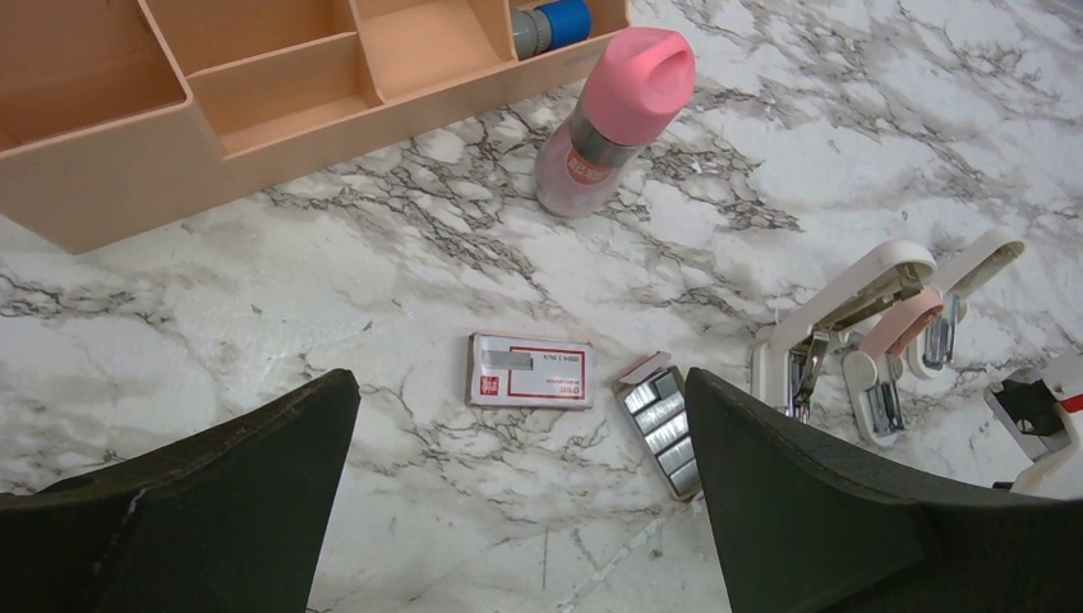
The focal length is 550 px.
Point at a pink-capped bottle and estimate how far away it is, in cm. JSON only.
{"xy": [641, 82], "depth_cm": 22.0}
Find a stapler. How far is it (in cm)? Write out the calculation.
Location: (998, 245)
Endpoints: (910, 368), (1001, 227)
Size in pixels = √((1001 − 910)² + (368 − 227)²) = 168 px
Real size ≈ 10.9 cm
Depth = focal length × real size ÷ size in pixels = 550 × 10.9 ÷ 168 = 35.7 cm
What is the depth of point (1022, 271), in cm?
45.6
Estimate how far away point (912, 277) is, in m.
0.27
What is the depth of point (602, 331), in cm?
33.4
